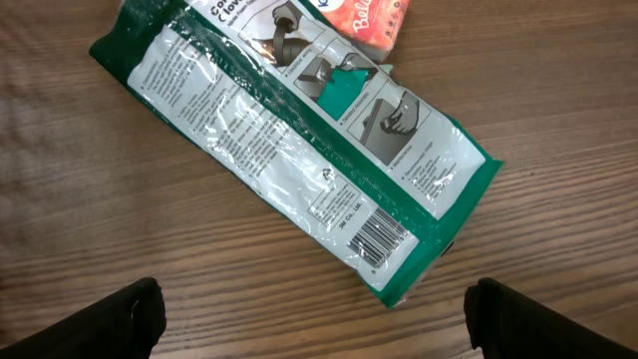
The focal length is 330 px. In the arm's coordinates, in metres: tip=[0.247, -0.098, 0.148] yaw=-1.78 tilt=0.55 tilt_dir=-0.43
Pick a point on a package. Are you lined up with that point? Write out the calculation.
Package: at (371, 169)
Going straight down, the gripper lands at: (291, 238)
Error right in the picture: about 0.052 m
Error up in the picture: about 0.052 m
Picture right, in the arm's axes = (cos(yaw), sin(yaw)) = (cos(-1.78), sin(-1.78)) = (-0.208, -0.978)
Picture up, in the arm's axes = (-sin(yaw), cos(yaw)) = (0.978, -0.208)
Move = error right * picture right + error up * picture up = 0.052 * (-0.208, -0.978) + 0.052 * (0.978, -0.208) = (0.040, -0.062) m
New position = tip + move = (0.247, -0.098) + (0.040, -0.062) = (0.287, -0.160) m
Distance to move = sqrt(0.040^2 + (-0.062)^2) = 0.074 m
Lined up (within 0.02 m)? 0.074 >= 0.02, so no
